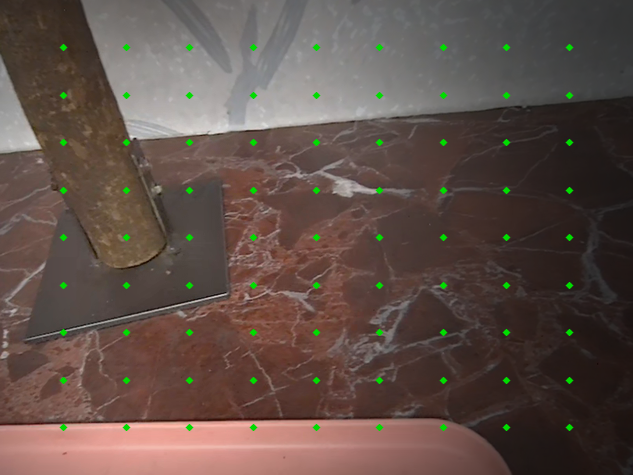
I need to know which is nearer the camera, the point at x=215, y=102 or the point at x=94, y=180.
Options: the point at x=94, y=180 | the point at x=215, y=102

the point at x=94, y=180

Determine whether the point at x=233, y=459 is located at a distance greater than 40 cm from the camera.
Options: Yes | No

No

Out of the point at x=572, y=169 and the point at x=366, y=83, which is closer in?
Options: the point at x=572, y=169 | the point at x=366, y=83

the point at x=572, y=169

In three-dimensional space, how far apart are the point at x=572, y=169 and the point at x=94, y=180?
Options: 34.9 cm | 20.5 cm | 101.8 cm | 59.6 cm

34.9 cm

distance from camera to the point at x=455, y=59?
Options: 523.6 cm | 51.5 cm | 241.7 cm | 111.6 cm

51.5 cm

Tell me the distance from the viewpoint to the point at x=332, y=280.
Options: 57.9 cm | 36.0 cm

36.0 cm

